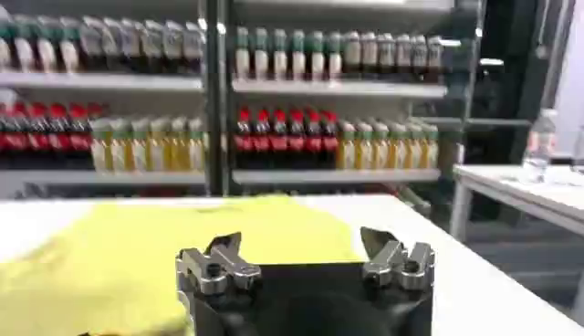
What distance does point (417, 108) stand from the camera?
129.3 centimetres

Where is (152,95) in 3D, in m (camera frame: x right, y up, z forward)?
(-0.531, 0.292, 1.119)

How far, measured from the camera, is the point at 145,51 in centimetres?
104.5

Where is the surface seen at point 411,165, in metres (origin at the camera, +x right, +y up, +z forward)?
(0.466, 0.033, 1.208)

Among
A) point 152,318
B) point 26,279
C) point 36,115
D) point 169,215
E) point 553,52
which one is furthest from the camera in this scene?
point 553,52

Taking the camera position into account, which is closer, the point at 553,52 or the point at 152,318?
the point at 152,318

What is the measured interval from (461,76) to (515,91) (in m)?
1.419

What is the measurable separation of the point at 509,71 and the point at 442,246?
232.4 cm

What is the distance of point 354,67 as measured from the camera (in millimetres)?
1195

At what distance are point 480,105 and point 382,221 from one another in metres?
2.138

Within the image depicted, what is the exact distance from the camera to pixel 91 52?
1036 millimetres

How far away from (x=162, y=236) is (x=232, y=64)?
842 mm

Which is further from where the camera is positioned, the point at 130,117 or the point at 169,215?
the point at 130,117

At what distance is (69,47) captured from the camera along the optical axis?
1.042 meters

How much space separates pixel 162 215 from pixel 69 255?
0.473 ft

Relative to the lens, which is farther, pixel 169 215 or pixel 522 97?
pixel 522 97

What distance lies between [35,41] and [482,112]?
2.572m

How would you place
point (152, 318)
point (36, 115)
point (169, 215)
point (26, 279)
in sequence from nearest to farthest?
point (152, 318), point (26, 279), point (169, 215), point (36, 115)

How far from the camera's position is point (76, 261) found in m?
0.377

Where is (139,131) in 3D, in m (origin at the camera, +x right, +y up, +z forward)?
(-0.512, 0.140, 0.984)

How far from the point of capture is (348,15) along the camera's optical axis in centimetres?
113.9

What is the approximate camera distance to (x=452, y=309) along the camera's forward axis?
1.098ft

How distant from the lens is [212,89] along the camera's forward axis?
3.529 feet
